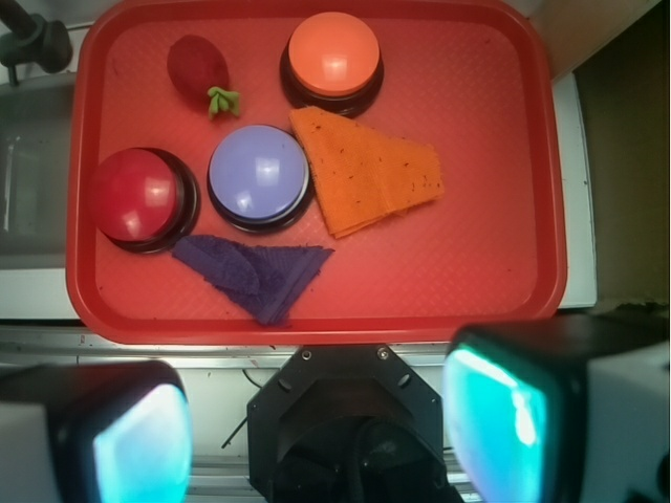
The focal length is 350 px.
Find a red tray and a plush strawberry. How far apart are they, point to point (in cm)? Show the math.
Red tray: at (493, 284), depth ≈ 31.5 cm
Plush strawberry: at (197, 65), depth ≈ 28.4 cm
Gap in the image plane ≈ 32.4 cm
Depth gap = 31.5 - 28.4 = 3.1 cm
Straight-line distance = √(gap in the image plane² + depth gap²) = √(32.4² + 3.1²) = 32.5 cm
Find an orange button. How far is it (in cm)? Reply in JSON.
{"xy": [333, 55], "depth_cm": 28.0}
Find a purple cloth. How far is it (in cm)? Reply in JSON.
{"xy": [257, 270], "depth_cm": 29.8}
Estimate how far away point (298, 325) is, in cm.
30.2
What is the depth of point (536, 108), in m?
0.32
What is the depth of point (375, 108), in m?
0.32
